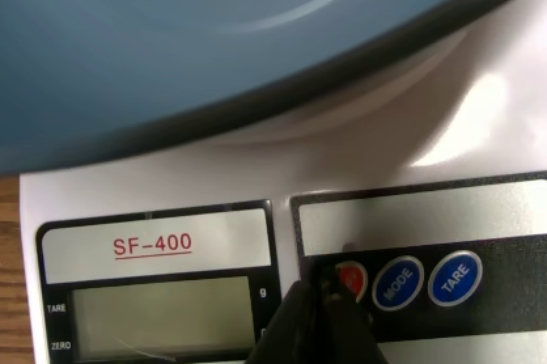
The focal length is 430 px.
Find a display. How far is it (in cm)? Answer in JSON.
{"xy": [160, 321], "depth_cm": 11.4}
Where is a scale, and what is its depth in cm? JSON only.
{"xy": [407, 183], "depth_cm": 10.8}
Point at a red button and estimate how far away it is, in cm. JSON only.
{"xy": [352, 273], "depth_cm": 10.9}
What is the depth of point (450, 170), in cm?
10.7
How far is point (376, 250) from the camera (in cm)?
10.8
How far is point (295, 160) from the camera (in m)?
0.111
